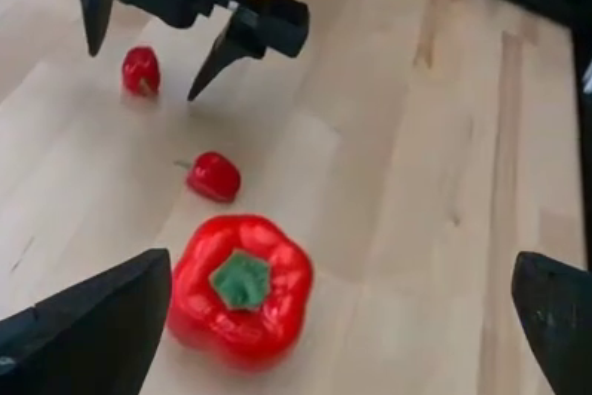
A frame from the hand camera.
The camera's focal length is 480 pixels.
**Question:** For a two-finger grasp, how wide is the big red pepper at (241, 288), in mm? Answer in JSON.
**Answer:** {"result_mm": 66}

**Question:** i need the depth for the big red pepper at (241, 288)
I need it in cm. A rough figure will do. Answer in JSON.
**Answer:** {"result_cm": 23}

